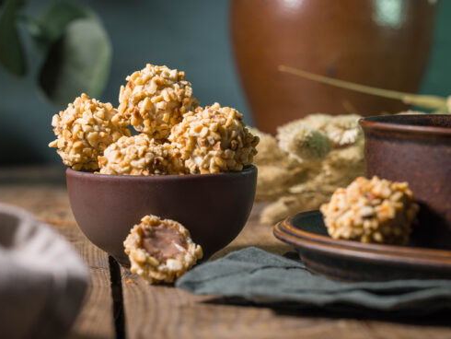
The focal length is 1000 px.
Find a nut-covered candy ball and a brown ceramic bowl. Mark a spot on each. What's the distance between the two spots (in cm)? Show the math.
Nut-covered candy ball: at (371, 212), depth ≈ 37.4 cm
Brown ceramic bowl: at (164, 201), depth ≈ 42.0 cm
Difference in the image plane ≈ 7.9 cm
Depth difference = 42.0 − 37.4 = 4.6 cm
Total distance = √(difference in the image plane² + depth difference²) = √(7.9² + 4.6²) = 9.1 cm
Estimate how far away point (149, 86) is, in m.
0.439
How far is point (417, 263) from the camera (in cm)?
36.4
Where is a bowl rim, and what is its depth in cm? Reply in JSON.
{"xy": [161, 177], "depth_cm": 41.8}
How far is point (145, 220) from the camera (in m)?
0.415
